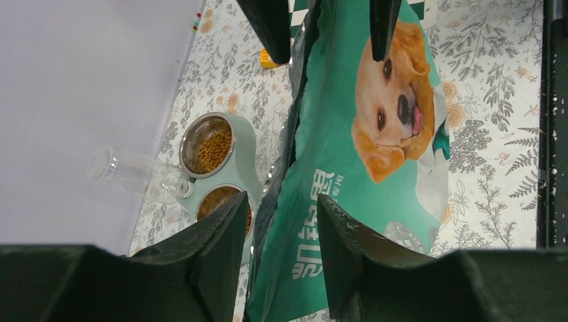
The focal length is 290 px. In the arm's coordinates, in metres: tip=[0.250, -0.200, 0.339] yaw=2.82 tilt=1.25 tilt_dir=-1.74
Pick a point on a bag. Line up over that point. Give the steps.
Bag: pixel (372, 161)
Spot straight below the gripper: (378, 244)
Gap right in the image: about 0.039 m (measured parallel to the ground, though from here the point appears left of the landing spot)
Gap up in the image: about 0.035 m
Image right, in the arm's axes = (cos(yaw), sin(yaw)) = (cos(2.82), sin(2.82)) = (-0.949, 0.316)
Image up, in the arm's axes = (-sin(yaw), cos(yaw)) = (-0.316, -0.949)
Move = gap right * image right + gap up * image up = 0.039 * (-0.949, 0.316) + 0.035 * (-0.316, -0.949) = (-0.048, -0.021) m
Target = tip + move = (0.250, -0.200) + (-0.048, -0.021) = (0.202, -0.221) m
Length of the move = sqrt((-0.048)^2 + (-0.021)^2) = 0.052 m
Lined up to begin with (within 0.02 m)? 0.052 >= 0.02, so no
